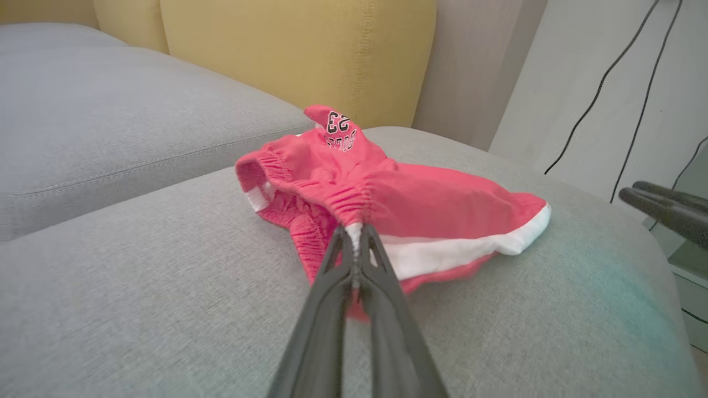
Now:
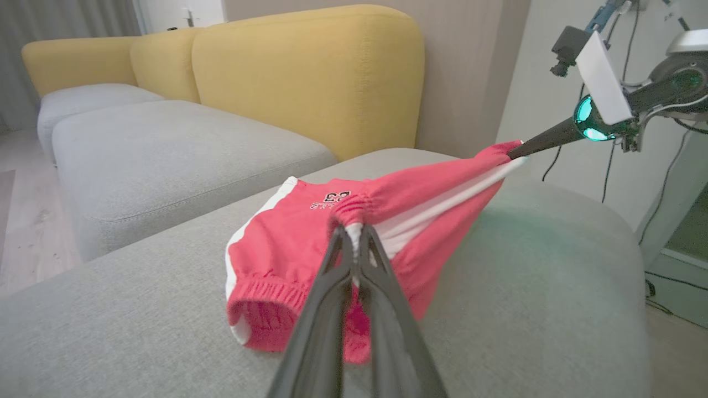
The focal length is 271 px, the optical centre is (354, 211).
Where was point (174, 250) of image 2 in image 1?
[73, 257]
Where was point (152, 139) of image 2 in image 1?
[93, 88]
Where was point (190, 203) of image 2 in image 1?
[130, 176]
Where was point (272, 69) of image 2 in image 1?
[254, 16]
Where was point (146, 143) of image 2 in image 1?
[85, 93]
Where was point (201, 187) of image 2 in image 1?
[146, 155]
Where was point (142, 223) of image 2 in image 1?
[61, 200]
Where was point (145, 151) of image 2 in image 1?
[80, 103]
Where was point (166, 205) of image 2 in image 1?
[95, 177]
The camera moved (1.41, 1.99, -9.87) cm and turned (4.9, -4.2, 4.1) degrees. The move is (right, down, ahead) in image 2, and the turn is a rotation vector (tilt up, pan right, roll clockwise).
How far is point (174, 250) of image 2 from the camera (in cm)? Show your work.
In image 1: (73, 257)
Lens distortion: too large to triangulate
Depth ≈ 29.2 cm
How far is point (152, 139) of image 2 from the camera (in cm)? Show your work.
In image 1: (93, 88)
Lens distortion: too large to triangulate
Depth ≈ 66.2 cm
